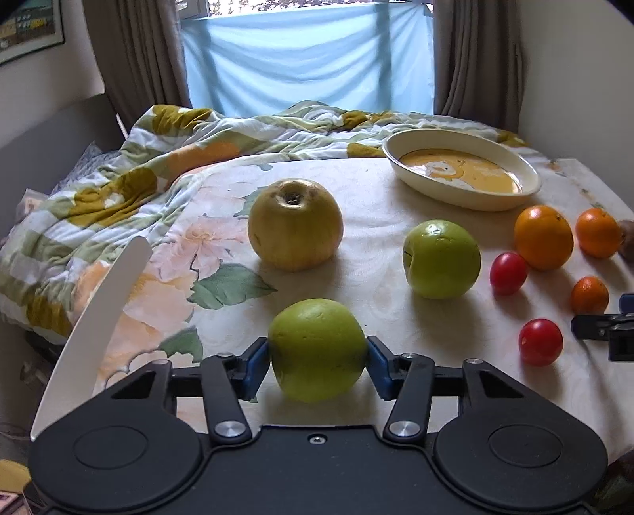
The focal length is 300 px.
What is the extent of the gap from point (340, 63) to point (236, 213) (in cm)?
136.3

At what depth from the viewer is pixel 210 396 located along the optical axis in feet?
0.249

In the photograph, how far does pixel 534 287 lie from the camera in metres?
0.187

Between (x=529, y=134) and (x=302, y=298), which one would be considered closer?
(x=302, y=298)

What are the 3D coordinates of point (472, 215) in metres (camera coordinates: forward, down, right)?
(0.256, -0.060, 0.152)

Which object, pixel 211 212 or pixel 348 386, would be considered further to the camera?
pixel 211 212

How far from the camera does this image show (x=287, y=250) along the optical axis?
197mm

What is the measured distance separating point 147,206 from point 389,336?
815 mm

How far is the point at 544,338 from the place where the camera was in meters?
0.133

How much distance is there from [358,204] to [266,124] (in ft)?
2.452

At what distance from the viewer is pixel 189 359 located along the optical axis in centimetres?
17.2

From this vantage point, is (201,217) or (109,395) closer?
(109,395)

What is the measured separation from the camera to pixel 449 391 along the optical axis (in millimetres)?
92

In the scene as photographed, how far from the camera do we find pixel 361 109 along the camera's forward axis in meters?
1.359

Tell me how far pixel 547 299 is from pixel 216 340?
0.804 feet

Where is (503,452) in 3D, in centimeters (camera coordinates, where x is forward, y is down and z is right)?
(4.6, 3.8, 4.0)

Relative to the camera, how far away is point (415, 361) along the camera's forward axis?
99mm

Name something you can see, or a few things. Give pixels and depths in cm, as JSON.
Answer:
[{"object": "yellow apple", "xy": [295, 223], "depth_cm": 19.0}, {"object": "flowered quilt", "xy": [118, 174], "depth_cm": 78.9}, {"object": "small green apple", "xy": [317, 349], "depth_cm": 11.9}]
